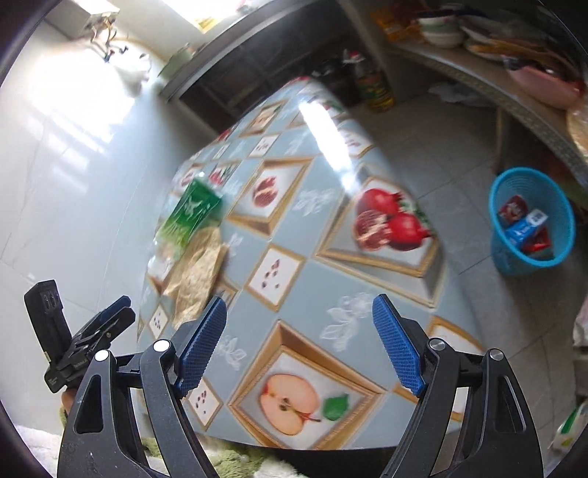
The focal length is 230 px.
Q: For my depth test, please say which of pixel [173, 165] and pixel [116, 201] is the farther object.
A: pixel [173, 165]
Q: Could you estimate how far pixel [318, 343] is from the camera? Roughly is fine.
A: roughly 7 inches
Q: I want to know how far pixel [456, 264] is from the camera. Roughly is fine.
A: roughly 21 inches
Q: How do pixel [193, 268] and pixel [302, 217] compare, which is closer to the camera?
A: pixel [302, 217]
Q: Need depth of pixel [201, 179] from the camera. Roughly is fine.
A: roughly 15 inches
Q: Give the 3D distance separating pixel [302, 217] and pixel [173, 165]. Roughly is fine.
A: roughly 32 inches
